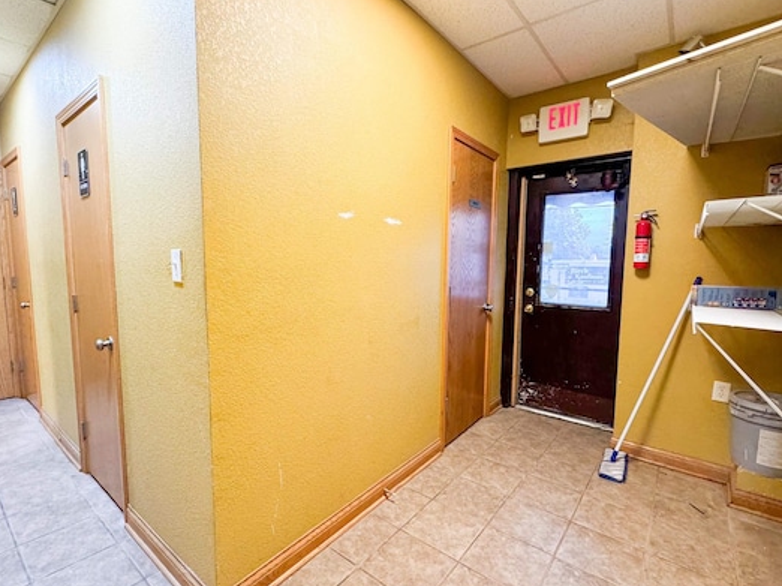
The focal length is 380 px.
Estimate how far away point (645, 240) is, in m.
2.428
